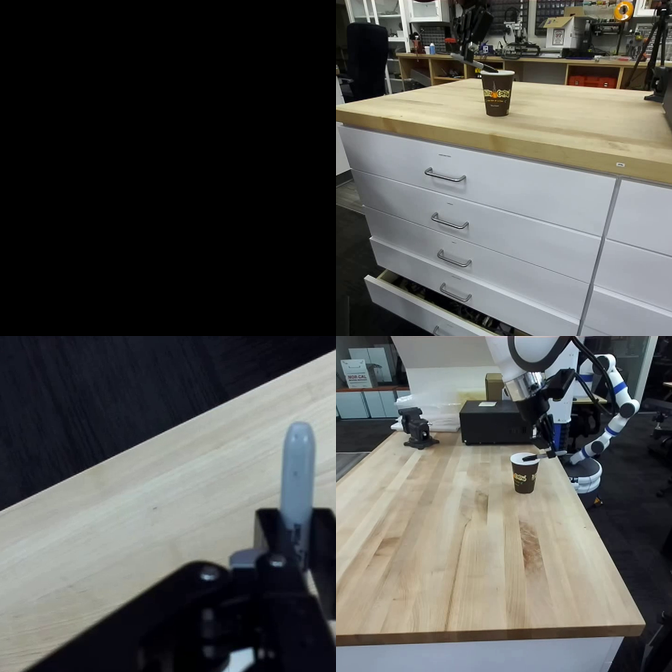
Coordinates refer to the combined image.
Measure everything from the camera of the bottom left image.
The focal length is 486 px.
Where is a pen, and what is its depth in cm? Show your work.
Pixel: (298, 466)
Edge pixels: (281, 493), (313, 495)
Apparent size = √((313 − 281)² + (495 − 493)²) = 32 px
Actual size ≈ 1.1 cm
Distance = focal length × actual size / apparent size = 486 × 1.1 / 32 = 16.7 cm
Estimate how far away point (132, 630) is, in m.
0.099
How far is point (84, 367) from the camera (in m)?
1.275
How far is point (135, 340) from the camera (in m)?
1.250
